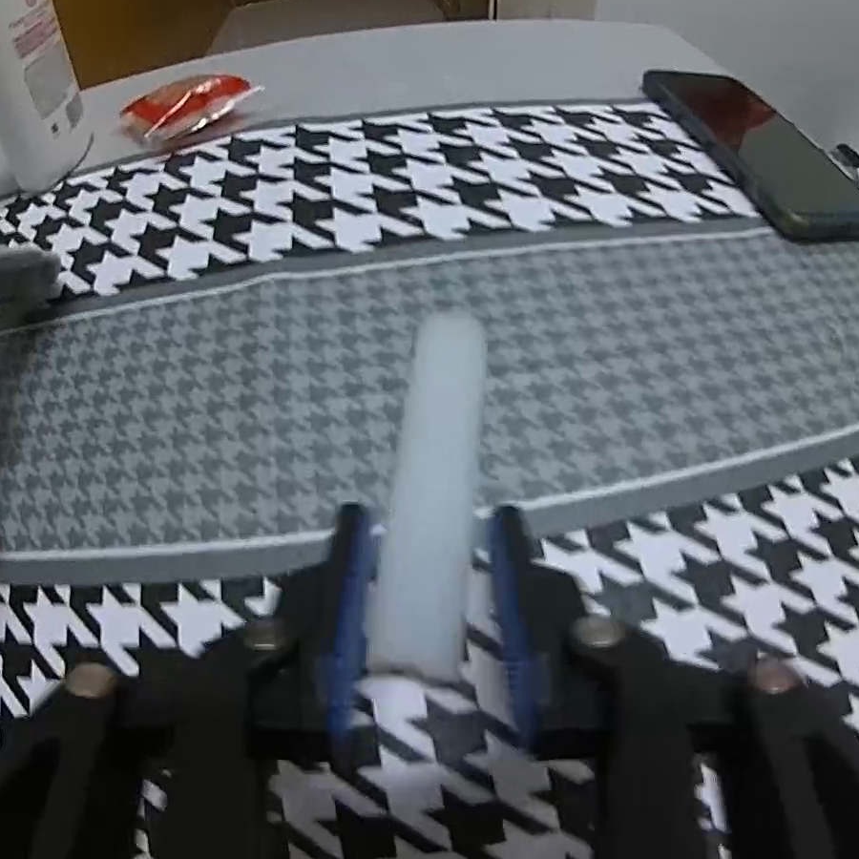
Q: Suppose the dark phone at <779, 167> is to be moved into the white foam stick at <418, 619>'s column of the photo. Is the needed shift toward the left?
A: yes
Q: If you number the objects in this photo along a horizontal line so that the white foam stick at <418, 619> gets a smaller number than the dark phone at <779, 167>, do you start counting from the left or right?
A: left
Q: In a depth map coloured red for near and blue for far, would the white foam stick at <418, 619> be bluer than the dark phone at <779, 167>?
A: no
